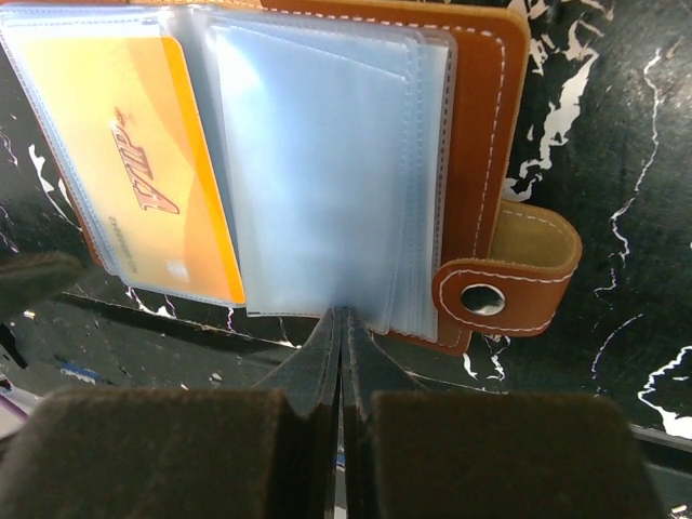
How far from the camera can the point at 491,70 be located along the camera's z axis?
0.258 feet

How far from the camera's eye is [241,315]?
181 mm

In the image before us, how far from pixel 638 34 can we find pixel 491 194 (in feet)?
0.130

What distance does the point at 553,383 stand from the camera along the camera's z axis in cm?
13.9

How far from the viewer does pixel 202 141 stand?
0.114 metres

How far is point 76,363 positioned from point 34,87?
8.95 inches

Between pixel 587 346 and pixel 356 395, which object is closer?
pixel 356 395

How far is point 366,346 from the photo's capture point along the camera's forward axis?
0.107 meters

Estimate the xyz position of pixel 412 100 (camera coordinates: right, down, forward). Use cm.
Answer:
(1.4, -3.4, 8.8)

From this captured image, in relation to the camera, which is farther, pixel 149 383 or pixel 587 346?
pixel 149 383

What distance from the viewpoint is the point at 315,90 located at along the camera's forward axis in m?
0.095

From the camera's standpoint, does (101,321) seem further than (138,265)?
Yes

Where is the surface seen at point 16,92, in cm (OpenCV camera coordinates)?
(-12.0, -6.2, 15.2)

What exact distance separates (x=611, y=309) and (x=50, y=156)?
0.672 feet

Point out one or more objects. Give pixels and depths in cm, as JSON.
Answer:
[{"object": "loose pale blue pocket sleeves", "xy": [314, 162], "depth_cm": 10.8}]

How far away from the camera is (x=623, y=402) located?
0.133 metres

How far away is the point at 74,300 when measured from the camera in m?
0.240
